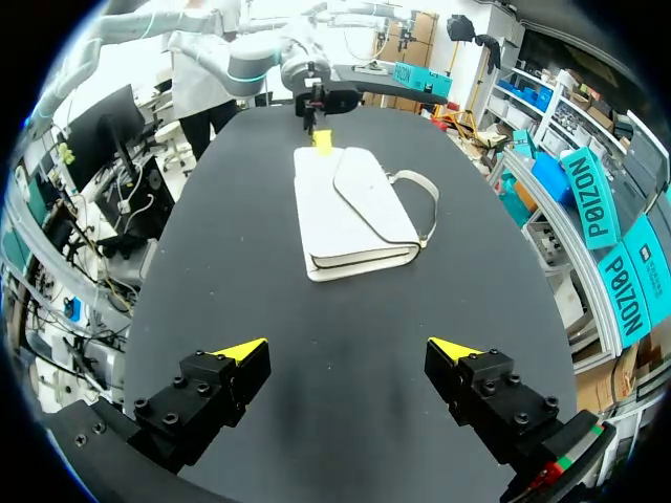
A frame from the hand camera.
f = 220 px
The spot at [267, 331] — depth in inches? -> 8.6
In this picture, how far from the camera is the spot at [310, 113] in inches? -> 11.9
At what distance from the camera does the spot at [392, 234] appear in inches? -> 9.5
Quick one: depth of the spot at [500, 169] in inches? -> 31.7
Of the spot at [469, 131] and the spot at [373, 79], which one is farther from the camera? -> spot at [469, 131]
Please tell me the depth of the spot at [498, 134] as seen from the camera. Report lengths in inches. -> 77.1
